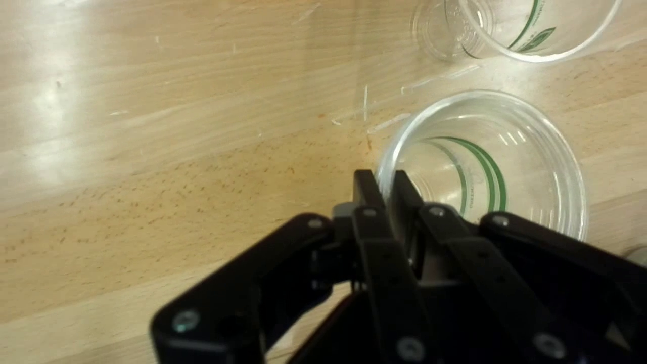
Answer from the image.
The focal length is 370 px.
**Question:** How far does the point at (467, 251) lie from the point of view of this shot?
[a] 1in [b] 4in [c] 2in [d] 8in
**Answer:** [b] 4in

**Question:** Say which is nearer to the lens: the point at (100, 243) or the point at (395, 258).
[a] the point at (100, 243) [b] the point at (395, 258)
**Answer:** [b] the point at (395, 258)

**Question:** Estimate the true distance between the point at (377, 142) and the point at (621, 345).
[a] 6in [b] 9in
**Answer:** [b] 9in

**Question:** What is the distance between the camera and the point at (301, 149)?
[a] 11in [b] 25in
**Answer:** [a] 11in

**Question:** The point at (377, 142) vs the point at (621, 345): how much deeper into the scene is the first?
[a] 8in [b] 3in [c] 5in
**Answer:** [a] 8in

**Question:** Compute the depth of the point at (175, 213) in camera coordinates.
[a] 17in [b] 11in [c] 7in
**Answer:** [b] 11in

